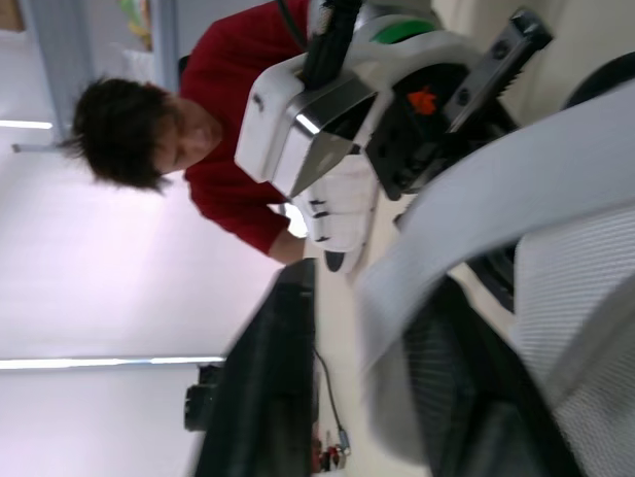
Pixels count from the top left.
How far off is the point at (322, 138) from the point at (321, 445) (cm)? 59.3 centimeters
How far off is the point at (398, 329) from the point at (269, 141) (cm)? 9.4 centimeters
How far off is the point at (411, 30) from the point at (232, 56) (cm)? 81.6 centimeters
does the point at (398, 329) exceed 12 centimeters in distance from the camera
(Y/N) N
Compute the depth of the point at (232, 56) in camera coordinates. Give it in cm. 89.3 centimeters
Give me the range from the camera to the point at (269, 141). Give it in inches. 5.8 inches
